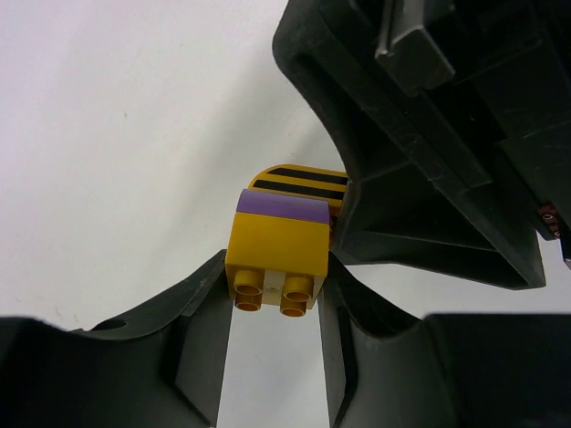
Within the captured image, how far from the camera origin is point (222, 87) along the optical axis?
26.7 centimetres

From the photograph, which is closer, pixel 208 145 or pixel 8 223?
pixel 208 145

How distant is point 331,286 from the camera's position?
0.342 ft

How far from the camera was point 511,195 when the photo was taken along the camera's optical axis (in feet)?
0.277

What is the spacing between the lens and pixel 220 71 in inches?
10.44

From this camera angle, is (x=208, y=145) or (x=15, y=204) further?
(x=15, y=204)

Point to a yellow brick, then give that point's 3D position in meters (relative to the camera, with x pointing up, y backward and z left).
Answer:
[277,246], at (-0.010, -0.110, 0.002)

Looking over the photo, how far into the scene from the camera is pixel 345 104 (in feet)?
0.247

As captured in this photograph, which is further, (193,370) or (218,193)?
(218,193)

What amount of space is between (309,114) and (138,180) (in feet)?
0.471

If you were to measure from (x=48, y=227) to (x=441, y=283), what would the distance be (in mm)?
320

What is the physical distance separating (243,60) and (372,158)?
206 mm

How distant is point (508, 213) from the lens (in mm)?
86

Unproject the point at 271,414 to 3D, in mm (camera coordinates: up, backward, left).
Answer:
(-169, -295, 12)

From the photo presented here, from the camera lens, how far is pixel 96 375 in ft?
0.164

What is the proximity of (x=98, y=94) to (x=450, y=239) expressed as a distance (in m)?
0.280

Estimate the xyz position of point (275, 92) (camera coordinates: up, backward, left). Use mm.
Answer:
(89, -263, 8)

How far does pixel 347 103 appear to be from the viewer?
0.076 m
